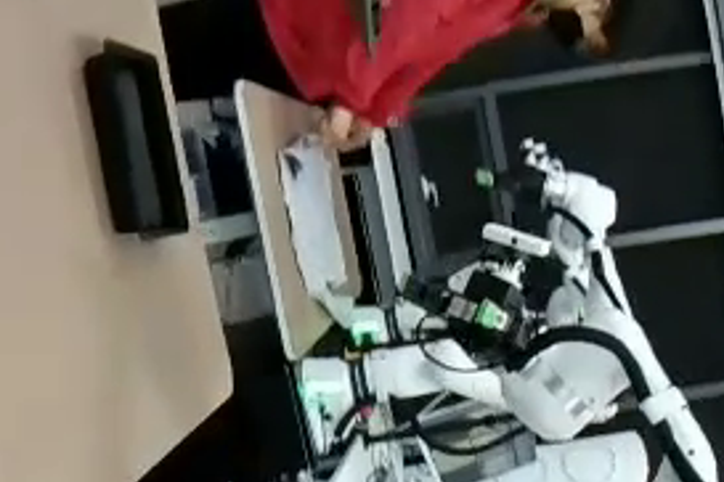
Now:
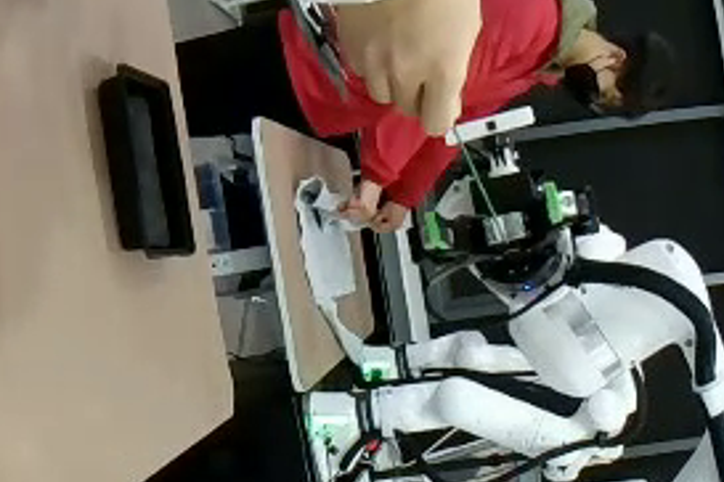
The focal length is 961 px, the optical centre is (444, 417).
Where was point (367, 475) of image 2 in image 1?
[361, 440]
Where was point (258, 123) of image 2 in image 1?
[240, 86]
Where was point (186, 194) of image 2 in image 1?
[178, 172]
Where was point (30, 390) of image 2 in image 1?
[29, 389]
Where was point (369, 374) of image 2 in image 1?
[360, 338]
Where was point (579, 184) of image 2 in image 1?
[562, 136]
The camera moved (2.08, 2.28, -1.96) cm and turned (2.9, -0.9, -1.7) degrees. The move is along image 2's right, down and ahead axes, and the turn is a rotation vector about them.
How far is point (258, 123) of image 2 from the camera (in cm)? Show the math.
Match in image 1: (240, 86)
Lens distortion: too large to triangulate
Estimated depth ≈ 192.6 cm
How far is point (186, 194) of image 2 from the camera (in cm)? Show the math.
Match in image 1: (178, 172)
Lens distortion: too large to triangulate
Estimated depth ≈ 101.5 cm
